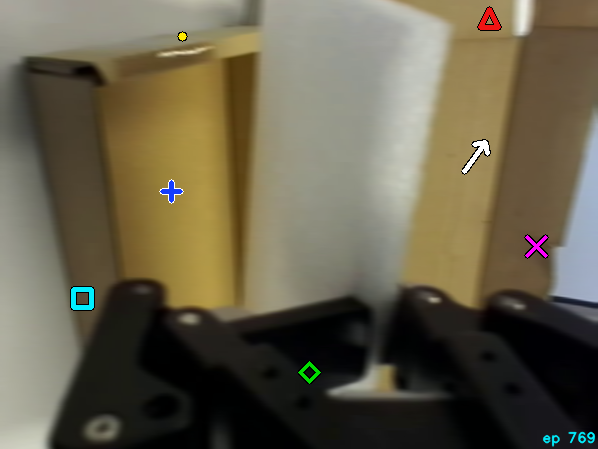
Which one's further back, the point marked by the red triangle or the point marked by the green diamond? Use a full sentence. Of the two, the point marked by the red triangle and the point marked by the green diamond, the farther is the point marked by the red triangle.
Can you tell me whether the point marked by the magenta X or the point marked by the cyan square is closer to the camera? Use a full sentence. Comparing the point marked by the magenta X with the point marked by the cyan square, the nearer to the camera is the point marked by the cyan square.
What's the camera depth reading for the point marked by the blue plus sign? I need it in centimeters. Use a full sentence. Judging by eye, the point marked by the blue plus sign is 27.9 cm from the camera.
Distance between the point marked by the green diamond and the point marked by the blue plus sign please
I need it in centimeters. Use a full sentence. The point marked by the blue plus sign lies at a distance from the point marked by the green diamond of about 17.7 cm.
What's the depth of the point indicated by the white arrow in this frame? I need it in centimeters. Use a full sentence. Judging by eye, the point indicated by the white arrow is 30.7 cm from the camera.
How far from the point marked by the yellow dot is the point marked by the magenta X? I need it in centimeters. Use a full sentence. The direct distance between the point marked by the magenta X and the point marked by the yellow dot works out to 23.1 cm.
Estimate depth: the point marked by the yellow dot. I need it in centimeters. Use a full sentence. The depth of the point marked by the yellow dot is 25.3 cm.
